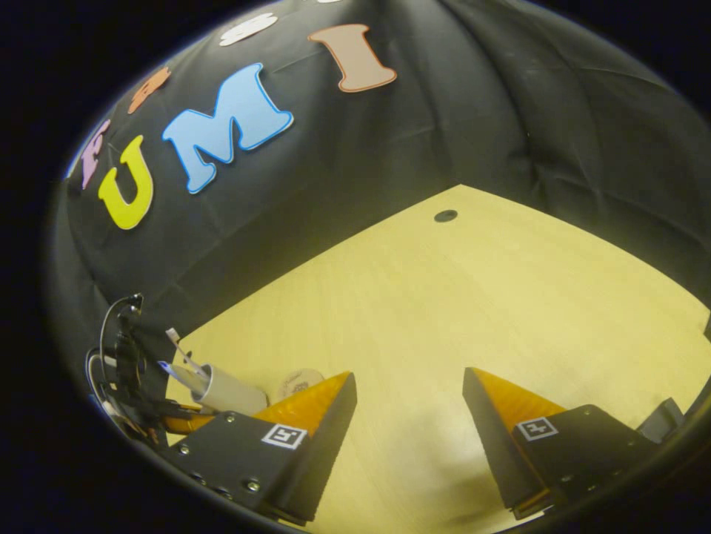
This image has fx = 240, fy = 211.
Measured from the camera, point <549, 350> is 17.6 centimetres away.
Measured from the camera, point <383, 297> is 39.0 centimetres away.
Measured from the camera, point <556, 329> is 18.8 centimetres away.
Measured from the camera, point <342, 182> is 58.6 centimetres away.
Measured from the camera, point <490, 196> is 49.6 centimetres away.
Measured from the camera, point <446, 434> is 16.6 centimetres away.
